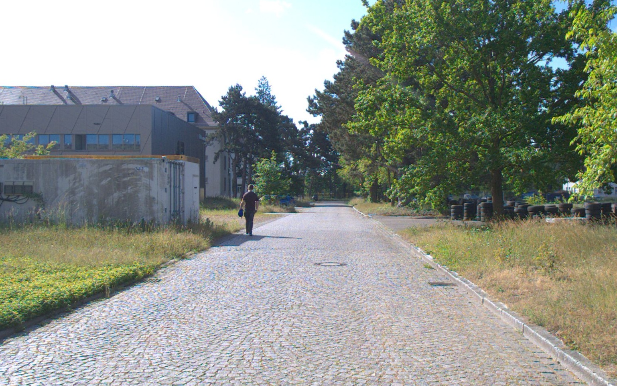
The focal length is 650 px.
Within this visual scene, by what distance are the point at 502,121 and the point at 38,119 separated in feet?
189

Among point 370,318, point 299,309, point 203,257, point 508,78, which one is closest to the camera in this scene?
point 370,318

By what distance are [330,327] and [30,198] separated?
17238 mm

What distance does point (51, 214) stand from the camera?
21918 millimetres

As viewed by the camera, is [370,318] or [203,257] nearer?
[370,318]

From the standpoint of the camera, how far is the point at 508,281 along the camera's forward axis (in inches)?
400

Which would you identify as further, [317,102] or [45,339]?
[317,102]

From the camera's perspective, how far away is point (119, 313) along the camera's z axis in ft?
28.3

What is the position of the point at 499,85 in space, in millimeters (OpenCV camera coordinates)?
(7790, -4181, 26247)

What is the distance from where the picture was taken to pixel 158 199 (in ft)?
71.2

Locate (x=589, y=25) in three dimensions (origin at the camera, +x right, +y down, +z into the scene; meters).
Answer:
(3.53, -2.01, 8.07)

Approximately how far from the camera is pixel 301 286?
11.0 meters

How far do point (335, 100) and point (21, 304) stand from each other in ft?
130

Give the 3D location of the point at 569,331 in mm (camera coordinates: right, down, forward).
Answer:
(2737, 1381, 6729)

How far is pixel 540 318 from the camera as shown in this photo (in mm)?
7450

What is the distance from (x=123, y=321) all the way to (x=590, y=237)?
32.0ft

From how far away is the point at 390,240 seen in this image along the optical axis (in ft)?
74.1

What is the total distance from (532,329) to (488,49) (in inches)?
597

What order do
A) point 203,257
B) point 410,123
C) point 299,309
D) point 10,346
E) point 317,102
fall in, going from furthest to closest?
point 317,102, point 410,123, point 203,257, point 299,309, point 10,346

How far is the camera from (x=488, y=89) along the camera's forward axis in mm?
24164

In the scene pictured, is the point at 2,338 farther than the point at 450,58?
No

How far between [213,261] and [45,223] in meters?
7.73

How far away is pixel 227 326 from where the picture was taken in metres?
7.63
